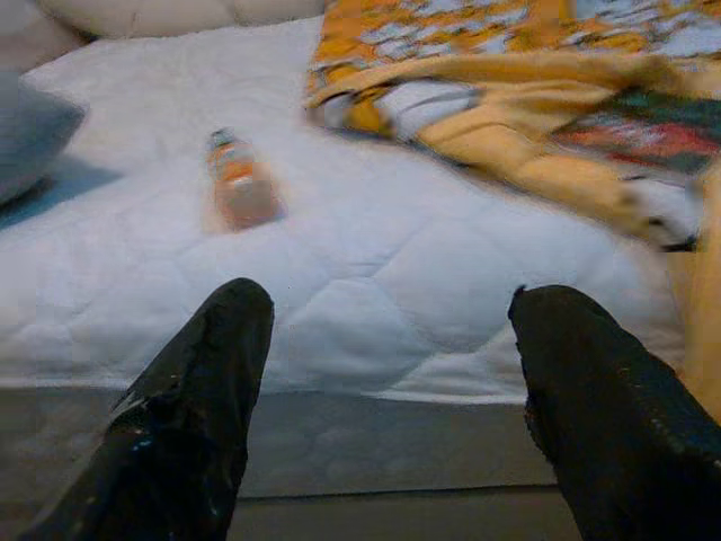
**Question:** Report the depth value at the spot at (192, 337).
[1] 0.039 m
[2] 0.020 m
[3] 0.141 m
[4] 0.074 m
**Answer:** 4

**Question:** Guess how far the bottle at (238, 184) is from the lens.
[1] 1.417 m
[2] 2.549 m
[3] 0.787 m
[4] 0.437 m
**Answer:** 4

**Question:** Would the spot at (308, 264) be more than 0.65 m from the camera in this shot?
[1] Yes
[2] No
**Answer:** 2

